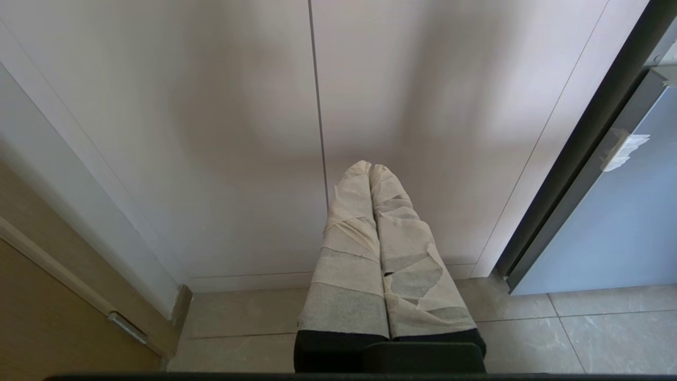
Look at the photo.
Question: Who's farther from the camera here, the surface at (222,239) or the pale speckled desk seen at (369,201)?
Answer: not in view

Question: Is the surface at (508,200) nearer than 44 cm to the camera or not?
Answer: nope

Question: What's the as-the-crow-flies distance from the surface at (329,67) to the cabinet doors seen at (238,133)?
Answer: 21.7 cm

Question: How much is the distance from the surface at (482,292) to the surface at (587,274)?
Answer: 30.2 cm

